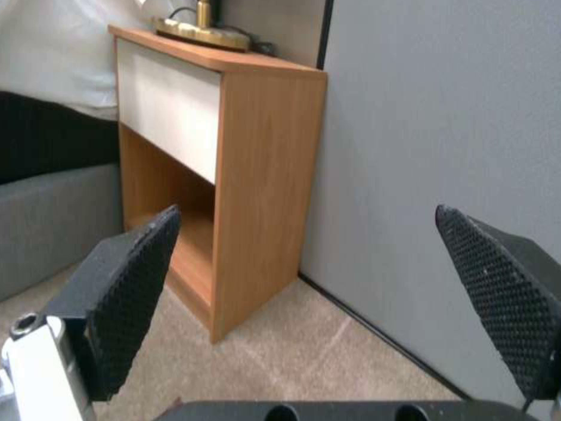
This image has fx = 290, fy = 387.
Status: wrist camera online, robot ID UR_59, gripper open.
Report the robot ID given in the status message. The robot ID is UR_59.
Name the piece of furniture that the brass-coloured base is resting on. The brass-coloured base is resting on the wooden nightstand.
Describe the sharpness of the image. The image looks slightly soft, with little fine detail.
What distance is the spot at (534, 291) from the camera at, in cm? 7.5 cm.
What is the depth value of the wooden nightstand located at (264, 145), in cm? 56.9 cm.
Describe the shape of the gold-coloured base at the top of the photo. Round and flat
